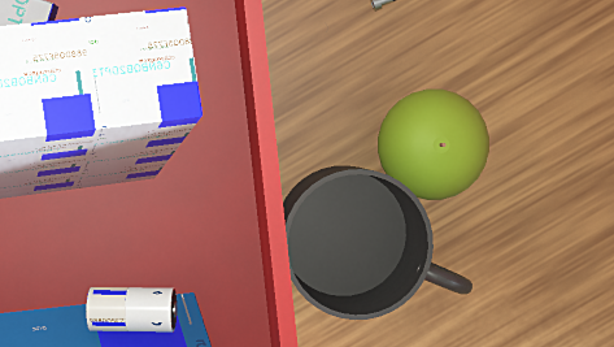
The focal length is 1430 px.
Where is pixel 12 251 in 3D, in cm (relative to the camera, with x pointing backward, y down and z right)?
(-91.8, 5.0, -19.0)

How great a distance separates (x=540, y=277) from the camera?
0.94m

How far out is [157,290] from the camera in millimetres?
836

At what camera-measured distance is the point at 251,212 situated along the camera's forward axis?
0.93 metres

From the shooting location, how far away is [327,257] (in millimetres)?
930

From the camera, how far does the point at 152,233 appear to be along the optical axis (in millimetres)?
924

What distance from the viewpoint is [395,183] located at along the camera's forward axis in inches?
32.75

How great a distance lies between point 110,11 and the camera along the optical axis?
918 mm

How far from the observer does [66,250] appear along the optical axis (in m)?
0.92

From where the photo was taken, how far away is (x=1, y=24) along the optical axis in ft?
2.90
